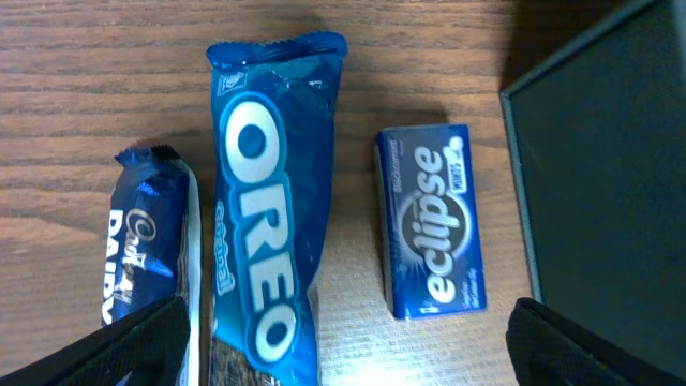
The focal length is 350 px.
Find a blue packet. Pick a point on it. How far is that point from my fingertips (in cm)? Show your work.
Where the fingertips would meet: pixel (342, 316), depth ≈ 9.5 cm
Blue packet: pixel (274, 78), depth ≈ 12.3 cm
Ahead = object depth - fingertip depth = 12.3 - 9.5 = 2.8 cm
Right of the fingertips ≈ -2.4 cm
Down from the fingertips ≈ -7.4 cm
Total distance = sqrt(ahead^2 + right^2 + down^2) = sqrt(2.8^2 + (-2.4)^2 + (-7.4)^2) = 8.3 cm
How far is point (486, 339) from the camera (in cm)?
16.0
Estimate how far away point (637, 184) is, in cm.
10.7
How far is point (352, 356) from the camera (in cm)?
15.4
